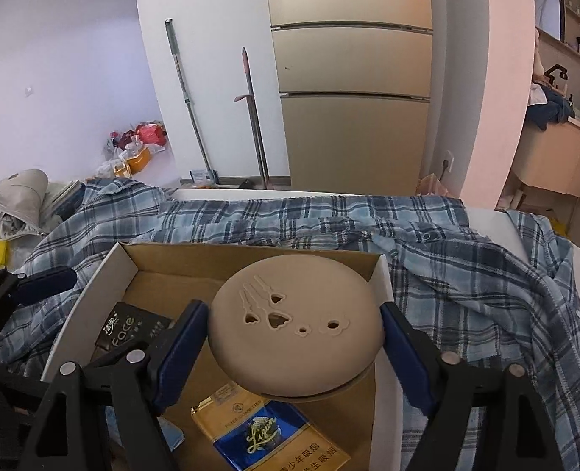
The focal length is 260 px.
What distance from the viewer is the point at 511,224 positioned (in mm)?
245

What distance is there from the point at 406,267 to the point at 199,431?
0.696ft

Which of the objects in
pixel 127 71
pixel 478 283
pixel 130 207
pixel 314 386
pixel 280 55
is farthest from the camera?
pixel 127 71

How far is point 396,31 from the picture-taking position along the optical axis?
570mm

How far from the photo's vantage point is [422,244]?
0.761ft

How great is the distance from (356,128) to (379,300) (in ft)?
2.652

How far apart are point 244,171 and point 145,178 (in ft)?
3.449

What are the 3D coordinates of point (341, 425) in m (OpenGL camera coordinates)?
(0.033, -0.120, -0.130)

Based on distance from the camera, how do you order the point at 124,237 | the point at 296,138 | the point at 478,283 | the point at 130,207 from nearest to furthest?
the point at 478,283, the point at 124,237, the point at 130,207, the point at 296,138

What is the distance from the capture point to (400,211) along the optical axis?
0.277m

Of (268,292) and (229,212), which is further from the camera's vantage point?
(229,212)

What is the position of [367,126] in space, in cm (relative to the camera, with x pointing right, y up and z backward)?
(27.0, 37.8, -82.1)

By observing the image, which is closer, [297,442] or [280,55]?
[297,442]

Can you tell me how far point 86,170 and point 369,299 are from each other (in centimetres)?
298.0

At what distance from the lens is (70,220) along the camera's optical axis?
0.840ft

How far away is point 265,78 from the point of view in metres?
1.209

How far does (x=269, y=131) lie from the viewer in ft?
4.714

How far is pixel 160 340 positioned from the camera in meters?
0.080

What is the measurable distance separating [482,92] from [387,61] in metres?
0.429

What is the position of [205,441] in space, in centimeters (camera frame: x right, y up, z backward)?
(-5.5, -13.4, -12.4)

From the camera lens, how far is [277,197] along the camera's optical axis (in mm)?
322

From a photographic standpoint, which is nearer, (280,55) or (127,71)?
(280,55)

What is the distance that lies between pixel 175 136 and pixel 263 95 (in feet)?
2.269
